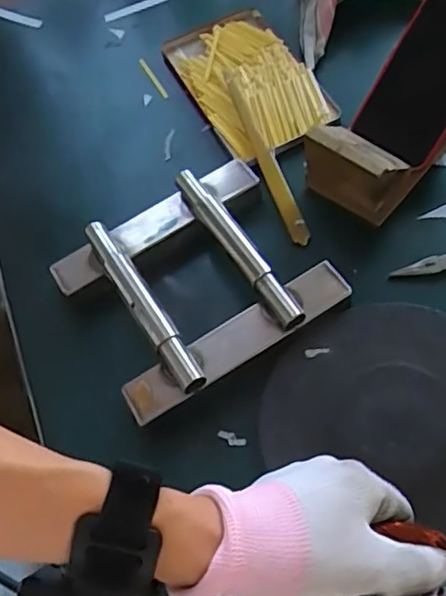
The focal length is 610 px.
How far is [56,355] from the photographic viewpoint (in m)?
0.546

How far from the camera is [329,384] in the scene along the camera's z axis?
46.1 cm

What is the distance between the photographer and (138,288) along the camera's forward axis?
1.638 ft

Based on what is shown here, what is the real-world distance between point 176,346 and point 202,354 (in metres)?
0.024

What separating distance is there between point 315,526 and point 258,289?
237 mm

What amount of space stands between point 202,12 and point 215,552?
68.6 centimetres

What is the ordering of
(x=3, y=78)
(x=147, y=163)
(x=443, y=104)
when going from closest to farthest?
(x=443, y=104) < (x=147, y=163) < (x=3, y=78)

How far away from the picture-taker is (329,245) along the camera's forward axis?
1.778 feet

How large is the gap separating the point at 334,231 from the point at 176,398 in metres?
0.210

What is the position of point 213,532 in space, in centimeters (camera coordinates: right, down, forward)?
(-0.4, 10.1, 25.8)

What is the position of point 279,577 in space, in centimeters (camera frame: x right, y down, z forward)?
(2.5, 12.2, 26.0)

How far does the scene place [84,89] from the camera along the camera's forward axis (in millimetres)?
685

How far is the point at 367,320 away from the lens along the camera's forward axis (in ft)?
1.602

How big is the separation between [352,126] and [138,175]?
0.208 m

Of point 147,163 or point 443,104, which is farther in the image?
point 147,163

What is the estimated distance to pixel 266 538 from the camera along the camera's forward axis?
263 millimetres

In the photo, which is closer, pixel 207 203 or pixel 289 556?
pixel 289 556

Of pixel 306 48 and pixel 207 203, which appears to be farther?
pixel 306 48

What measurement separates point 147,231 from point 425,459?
29.7cm

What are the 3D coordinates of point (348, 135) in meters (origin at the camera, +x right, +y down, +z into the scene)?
(0.113, -0.146, 0.552)

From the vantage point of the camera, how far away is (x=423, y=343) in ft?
1.536

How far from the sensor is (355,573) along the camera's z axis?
0.864ft

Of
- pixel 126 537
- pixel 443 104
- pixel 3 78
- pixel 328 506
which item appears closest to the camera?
pixel 126 537
